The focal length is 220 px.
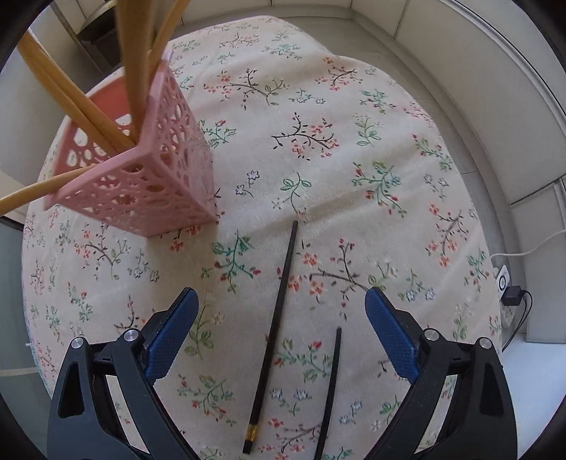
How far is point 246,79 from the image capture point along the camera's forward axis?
0.613 feet

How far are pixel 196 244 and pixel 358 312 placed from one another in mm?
128

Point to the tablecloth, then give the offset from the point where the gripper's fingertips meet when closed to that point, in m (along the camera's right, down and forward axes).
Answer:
[354, 149], offset (0.061, -0.105, 0.040)

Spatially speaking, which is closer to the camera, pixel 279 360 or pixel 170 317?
pixel 170 317

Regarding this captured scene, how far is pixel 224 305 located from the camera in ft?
0.468

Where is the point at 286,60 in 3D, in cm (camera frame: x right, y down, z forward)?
(0.4, -19.4, 19.2)

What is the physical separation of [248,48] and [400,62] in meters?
0.803

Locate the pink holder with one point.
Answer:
(156, 177)

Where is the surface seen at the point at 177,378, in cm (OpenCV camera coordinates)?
(-8.2, 11.5, 12.8)

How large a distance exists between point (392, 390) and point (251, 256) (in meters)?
0.159

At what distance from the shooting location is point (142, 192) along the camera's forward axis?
0.088 m

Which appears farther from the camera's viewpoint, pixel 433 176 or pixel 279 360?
pixel 433 176

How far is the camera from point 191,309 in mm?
101

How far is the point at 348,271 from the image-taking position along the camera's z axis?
14.8 cm

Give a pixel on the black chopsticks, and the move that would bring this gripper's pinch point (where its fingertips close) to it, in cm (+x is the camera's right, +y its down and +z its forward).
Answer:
(279,308), offset (-0.2, 1.8, 1.1)

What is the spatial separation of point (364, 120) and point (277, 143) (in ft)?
0.293

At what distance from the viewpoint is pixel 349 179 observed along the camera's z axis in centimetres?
16.3

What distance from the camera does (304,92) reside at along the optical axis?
0.623 ft

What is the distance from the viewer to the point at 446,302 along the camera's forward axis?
0.139 m
